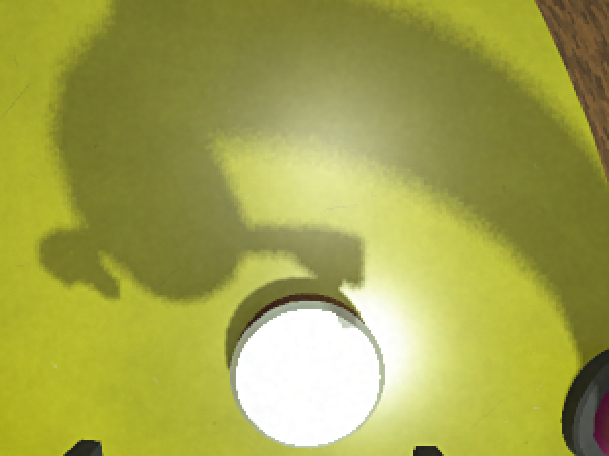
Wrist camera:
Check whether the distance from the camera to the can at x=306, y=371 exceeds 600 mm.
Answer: nope
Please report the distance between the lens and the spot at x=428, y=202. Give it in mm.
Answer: about 288 mm
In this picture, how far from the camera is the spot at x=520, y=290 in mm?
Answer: about 291 mm
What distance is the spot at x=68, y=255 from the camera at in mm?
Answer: about 281 mm
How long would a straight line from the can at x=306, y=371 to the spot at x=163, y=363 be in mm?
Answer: about 93 mm
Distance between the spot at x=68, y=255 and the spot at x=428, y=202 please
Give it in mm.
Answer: about 222 mm
